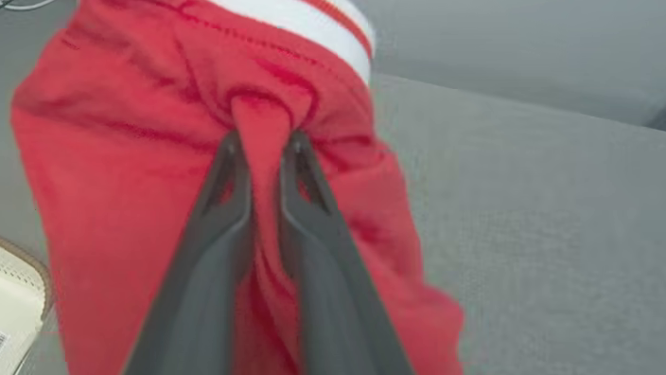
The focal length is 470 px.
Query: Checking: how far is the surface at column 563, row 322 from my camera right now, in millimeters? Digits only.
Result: 317
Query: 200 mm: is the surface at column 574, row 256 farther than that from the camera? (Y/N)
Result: Y
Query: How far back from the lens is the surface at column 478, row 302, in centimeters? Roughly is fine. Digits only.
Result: 32
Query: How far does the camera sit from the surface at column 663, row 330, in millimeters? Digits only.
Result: 317
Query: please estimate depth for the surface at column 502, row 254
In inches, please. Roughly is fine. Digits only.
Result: 13
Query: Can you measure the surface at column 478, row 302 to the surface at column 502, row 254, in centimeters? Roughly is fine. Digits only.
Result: 4
